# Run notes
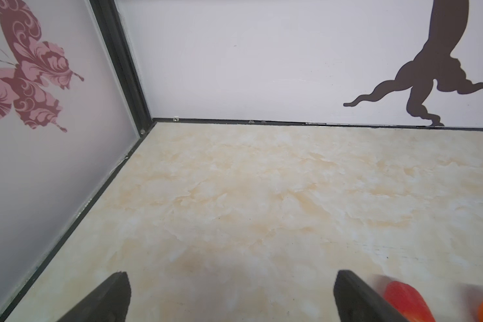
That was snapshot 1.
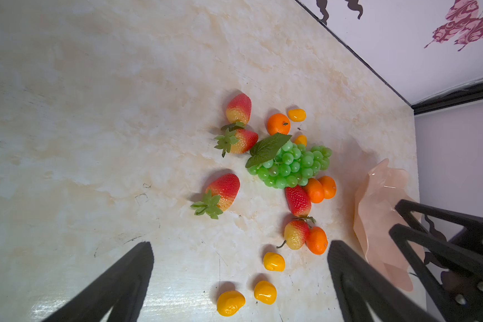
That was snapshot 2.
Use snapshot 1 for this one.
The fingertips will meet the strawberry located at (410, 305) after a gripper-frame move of 151 millimetres to the right, 93 millimetres down and 48 millimetres forward.
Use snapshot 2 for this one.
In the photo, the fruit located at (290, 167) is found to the right of the gripper.
